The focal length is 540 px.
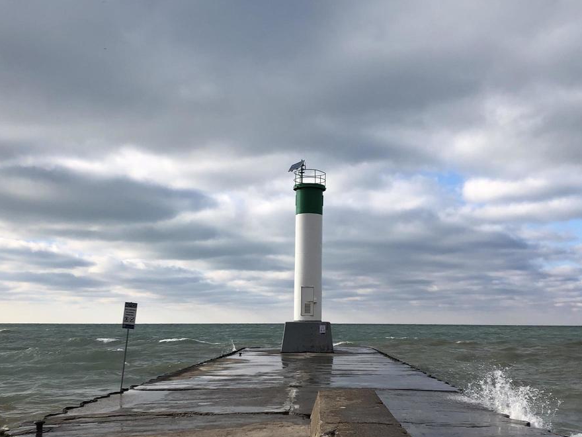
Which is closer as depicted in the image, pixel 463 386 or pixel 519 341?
pixel 463 386

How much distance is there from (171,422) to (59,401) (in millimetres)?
9546

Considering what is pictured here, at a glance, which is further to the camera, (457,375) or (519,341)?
(519,341)

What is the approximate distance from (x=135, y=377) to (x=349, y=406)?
57.2 ft

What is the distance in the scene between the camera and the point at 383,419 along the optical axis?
4558mm

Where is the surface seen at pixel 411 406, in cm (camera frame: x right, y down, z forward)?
(187, 291, 809)

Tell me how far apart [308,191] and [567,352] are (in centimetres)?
2579

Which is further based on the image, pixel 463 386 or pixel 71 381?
pixel 71 381

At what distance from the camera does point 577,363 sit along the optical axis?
26.3 metres

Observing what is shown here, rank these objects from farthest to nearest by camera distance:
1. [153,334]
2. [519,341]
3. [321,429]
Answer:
[153,334] → [519,341] → [321,429]

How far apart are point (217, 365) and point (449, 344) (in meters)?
31.7

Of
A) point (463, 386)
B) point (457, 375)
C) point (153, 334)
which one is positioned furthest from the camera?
point (153, 334)

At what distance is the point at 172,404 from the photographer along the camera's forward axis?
835cm

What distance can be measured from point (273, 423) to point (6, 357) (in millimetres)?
31377

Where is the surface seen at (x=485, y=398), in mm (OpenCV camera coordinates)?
(4037, 3730, 10774)

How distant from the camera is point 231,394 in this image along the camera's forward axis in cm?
942

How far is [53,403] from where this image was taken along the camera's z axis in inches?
570

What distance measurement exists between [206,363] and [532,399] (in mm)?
9605

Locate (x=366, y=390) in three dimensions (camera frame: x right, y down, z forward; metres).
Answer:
(0.87, 1.97, 6.05)

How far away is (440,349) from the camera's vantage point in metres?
36.5

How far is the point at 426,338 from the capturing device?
60.3 m

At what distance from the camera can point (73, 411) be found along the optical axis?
314 inches

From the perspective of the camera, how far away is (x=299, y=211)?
764 inches
